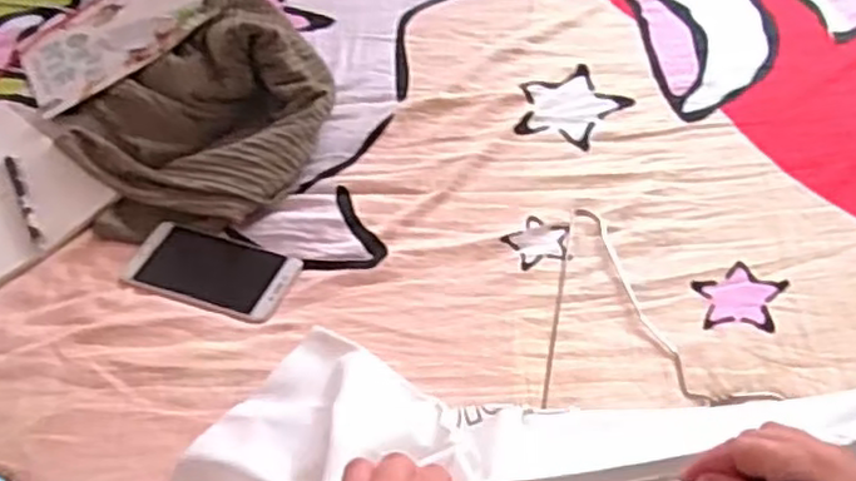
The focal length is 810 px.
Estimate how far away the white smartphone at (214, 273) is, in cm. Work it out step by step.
Edges: (141, 248), (285, 295)
True size parallel to the image plane: about 13.8 cm
Size in pixels = sqrt((285 - 141)^2 + (295 - 248)^2) = 151 px
Distance = focal length * true size / size in pixels = 810 * 13.8 / 151 = 74.0 cm
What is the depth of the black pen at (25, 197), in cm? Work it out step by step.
Edges: (9, 155), (39, 247)
True size parallel to the image plane: about 9.3 cm
Size in pixels = sqrt((39 - 9)^2 + (247 - 155)^2) = 97 px
Distance = focal length * true size / size in pixels = 810 * 9.3 / 97 = 77.7 cm
